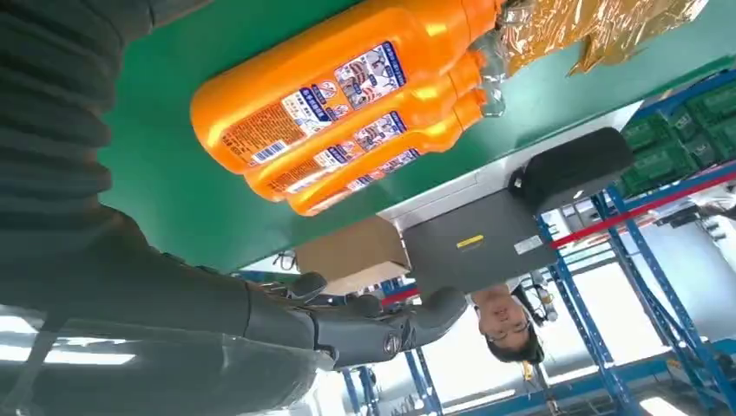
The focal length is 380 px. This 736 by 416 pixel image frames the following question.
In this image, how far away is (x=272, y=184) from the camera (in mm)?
399

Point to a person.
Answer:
(511,325)
